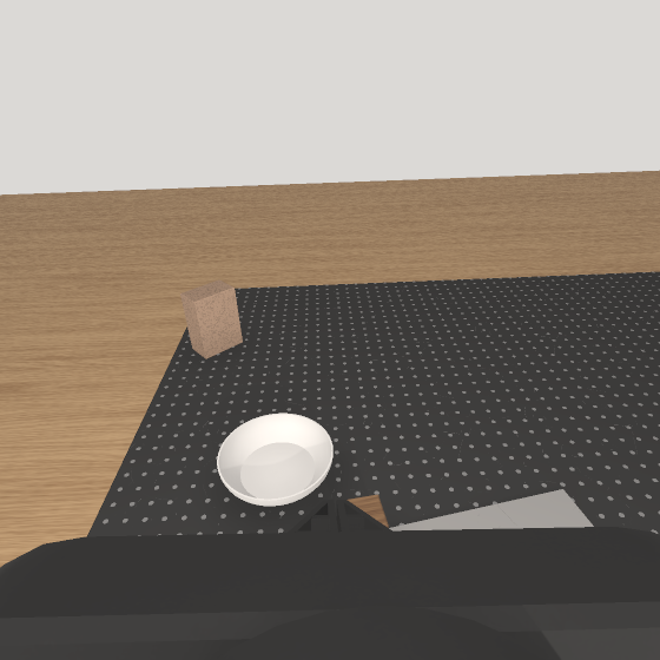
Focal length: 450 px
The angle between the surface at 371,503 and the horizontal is 0 deg.
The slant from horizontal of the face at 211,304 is 90 deg.
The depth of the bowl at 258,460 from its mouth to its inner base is 2.5 cm.
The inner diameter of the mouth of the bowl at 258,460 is 11.2 cm.
